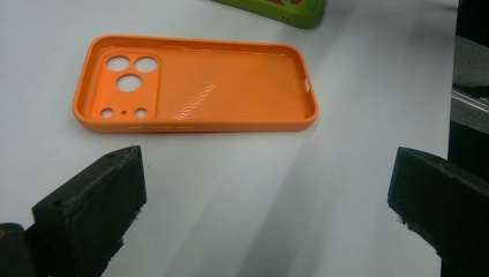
From the lens, the orange phone case is about 7.2 in away.
The real-world length of the orange phone case comes to approximately 6.2 in.
